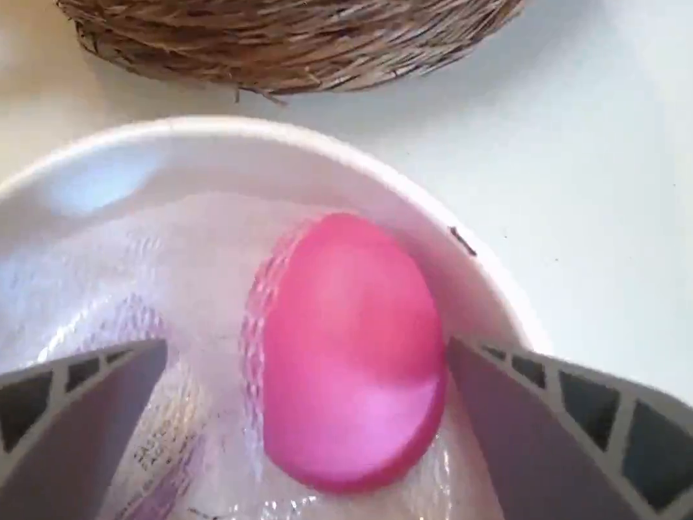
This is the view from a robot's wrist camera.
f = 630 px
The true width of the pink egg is 3.3 centimeters.
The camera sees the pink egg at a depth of 11.1 centimeters.
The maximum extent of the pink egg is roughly 5.1 centimeters.
